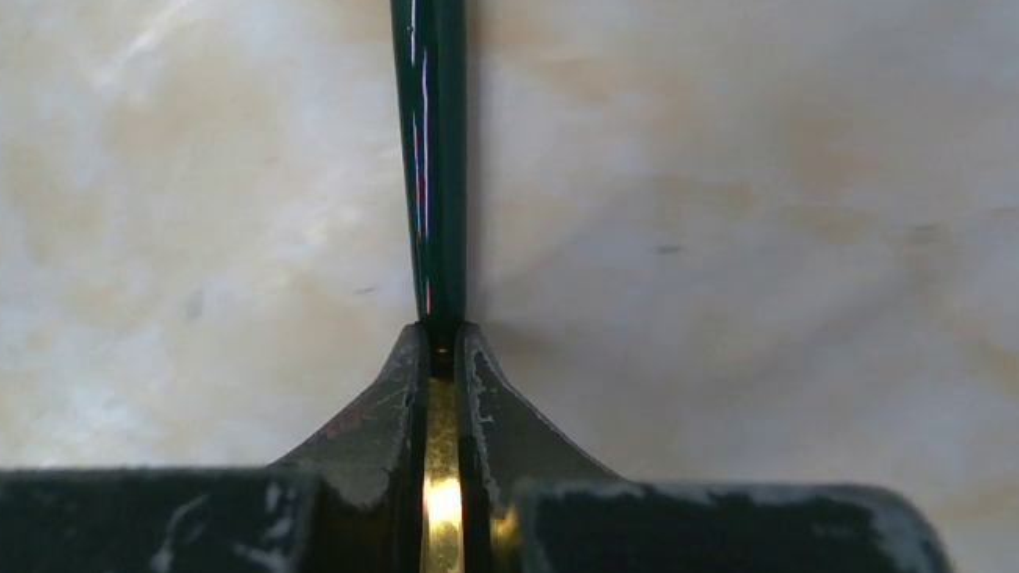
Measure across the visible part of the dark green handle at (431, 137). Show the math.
Real span ≈ 1.3 cm
Edge pixels: (403, 139), (466, 136)
Span in the image = sqrt((466 - 403)^2 + (139 - 136)^2) = 63 px
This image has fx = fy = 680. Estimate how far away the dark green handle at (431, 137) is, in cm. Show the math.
Depth = focal length * real span / span in the image = 680 * 1.3 / 63 = 14.0 cm
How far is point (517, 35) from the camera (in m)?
0.134
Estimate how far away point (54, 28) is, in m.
0.154
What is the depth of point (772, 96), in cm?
12.8
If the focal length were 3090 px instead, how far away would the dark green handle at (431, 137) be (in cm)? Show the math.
Depth = focal length * real span / span in the image = 3090 * 1.3 / 63 = 63.8 cm
